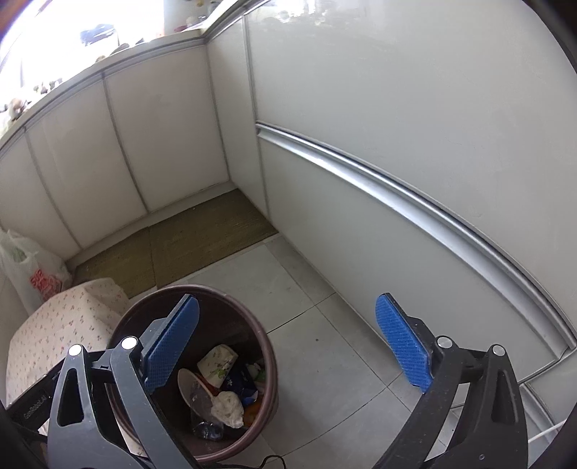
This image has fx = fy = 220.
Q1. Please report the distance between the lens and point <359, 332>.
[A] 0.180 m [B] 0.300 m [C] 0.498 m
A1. C

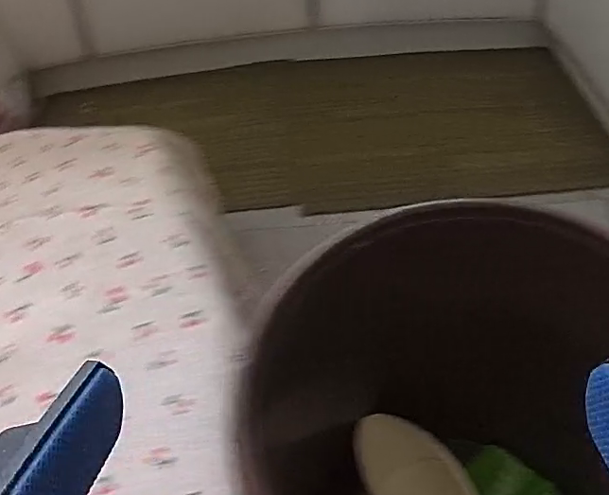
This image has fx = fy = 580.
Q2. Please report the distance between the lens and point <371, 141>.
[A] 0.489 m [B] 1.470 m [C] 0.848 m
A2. C

